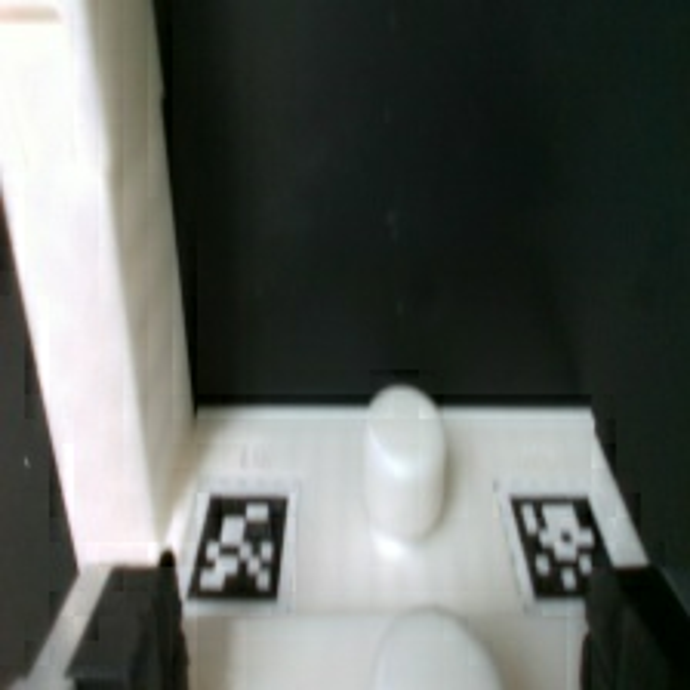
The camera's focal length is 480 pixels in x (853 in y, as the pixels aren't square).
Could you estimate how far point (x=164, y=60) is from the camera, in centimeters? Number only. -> 11.1
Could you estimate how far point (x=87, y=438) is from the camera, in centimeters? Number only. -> 10.7
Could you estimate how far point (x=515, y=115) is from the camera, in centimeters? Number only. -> 11.4
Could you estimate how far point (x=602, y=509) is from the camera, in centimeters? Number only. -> 11.9
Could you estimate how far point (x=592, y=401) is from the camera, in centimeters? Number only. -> 13.7
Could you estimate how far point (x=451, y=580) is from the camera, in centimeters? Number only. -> 10.9
